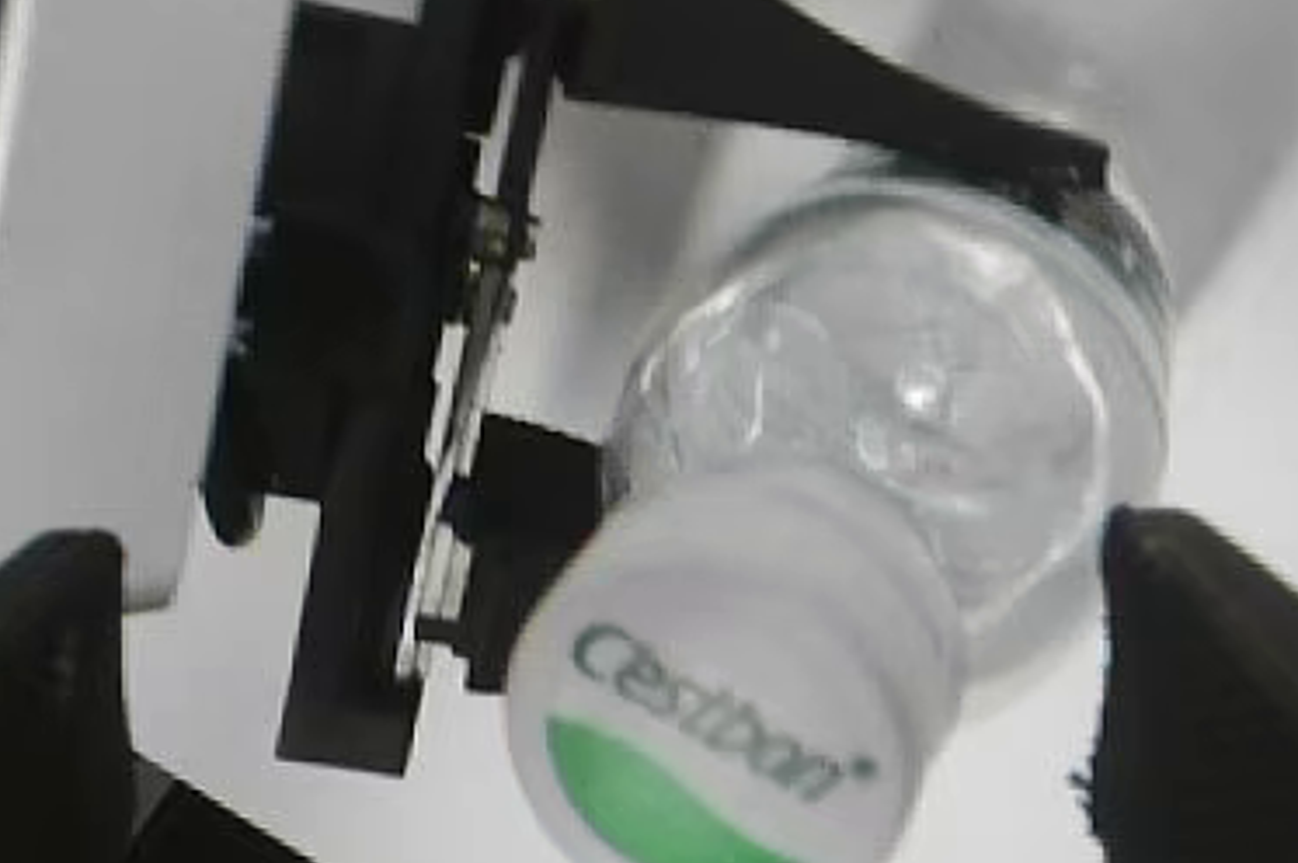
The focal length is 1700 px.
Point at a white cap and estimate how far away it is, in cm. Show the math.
Position in the image: (735, 683)
Edges: (548, 597), (920, 772)
Size in pixels = sqrt((920 - 548)^2 + (772 - 597)^2) = 411 px
Actual size: about 3.0 cm
Depth = focal length * actual size / size in pixels = 1700 * 3.0 / 411 = 12.4 cm
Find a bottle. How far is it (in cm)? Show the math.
Position in the image: (882, 440)
Edges: (613, 428), (1068, 639)
Size in pixels = sqrt((1068 - 613)^2 + (639 - 428)^2) = 502 px
Actual size: about 5.5 cm
Depth = focal length * actual size / size in pixels = 1700 * 5.5 / 502 = 18.6 cm
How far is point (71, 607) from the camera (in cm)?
10.8
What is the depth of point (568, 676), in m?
0.125
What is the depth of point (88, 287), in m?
0.141
